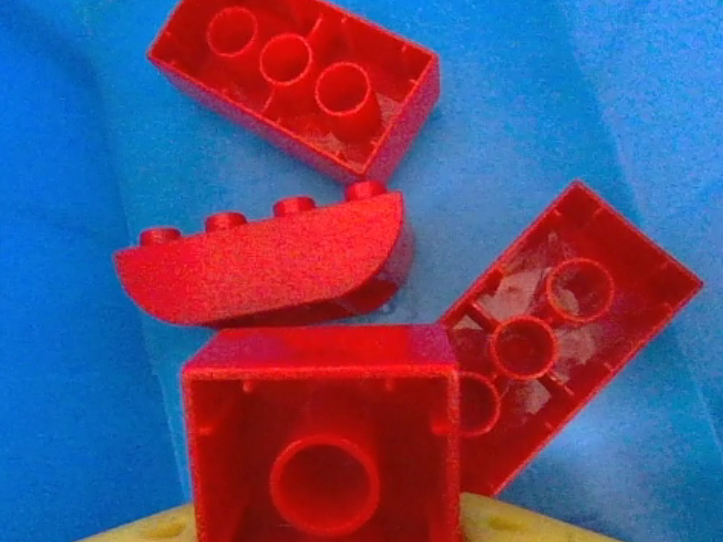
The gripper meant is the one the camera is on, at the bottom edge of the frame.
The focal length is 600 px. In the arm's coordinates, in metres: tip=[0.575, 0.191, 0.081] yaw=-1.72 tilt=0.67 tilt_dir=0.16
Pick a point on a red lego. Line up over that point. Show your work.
Red lego: at (323, 427)
Where the gripper would land: (338, 525)
Error right in the picture ~ 0.005 m, ignoring height (the point only appears left of the landing spot because of the viewpoint)
Error up in the picture ~ 0.016 m
Picture right, in the arm's axes = (cos(yaw), sin(yaw)) = (cos(-1.72), sin(-1.72)) = (-0.149, -0.989)
Picture up, in the arm's axes = (-sin(yaw), cos(yaw)) = (0.989, -0.149)
Move = error right * picture right + error up * picture up = 0.005 * (-0.149, -0.989) + 0.016 * (0.989, -0.149) = (0.015, -0.007) m
Goal = tip + move = (0.575, 0.191) + (0.015, -0.007) = (0.590, 0.184) m
Length of the move = sqrt(0.015**2 + (-0.007)**2) = 0.017 m
Lined up before moving (within 0.02 m)? 0.017 < 0.02, so yes
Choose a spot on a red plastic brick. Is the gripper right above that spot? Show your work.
Red plastic brick: at (323, 83)
Where the gripper would land: (338, 525)
Error right in the picture ~ -0.008 m
Error up in the picture ~ 0.091 m
Picture right, in the arm's axes = (cos(yaw), sin(yaw)) = (cos(-1.72), sin(-1.72)) = (-0.149, -0.989)
Picture up, in the arm's axes = (-sin(yaw), cos(yaw)) = (0.989, -0.149)
Move = error right * picture right + error up * picture up = -0.008 * (-0.149, -0.989) + 0.091 * (0.989, -0.149) = (0.091, -0.006) m
Goal = tip + move = (0.575, 0.191) + (0.091, -0.006) = (0.666, 0.185) m
Length of the move = sqrt(0.091**2 + (-0.006)**2) = 0.091 m
Lined up (within 0.02 m)? 0.091 >= 0.02, so no
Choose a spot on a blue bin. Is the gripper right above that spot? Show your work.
Blue bin: at (641, 65)
Where the gripper would land: (338, 525)
Error right in the picture ~ 0.057 m
Error up in the picture ~ 0.082 m
Picture right, in the arm's axes = (cos(yaw), sin(yaw)) = (cos(-1.72), sin(-1.72)) = (-0.149, -0.989)
Picture up, in the arm's axes = (-sin(yaw), cos(yaw)) = (0.989, -0.149)
Move = error right * picture right + error up * picture up = 0.057 * (-0.149, -0.989) + 0.082 * (0.989, -0.149) = (0.073, -0.069) m
Goal = tip + move = (0.575, 0.191) + (0.073, -0.069) = (0.648, 0.122) m
Length of the move = sqrt(0.073**2 + (-0.069)**2) = 0.100 m
Lined up (within 0.02 m)? 0.100 >= 0.02, so no
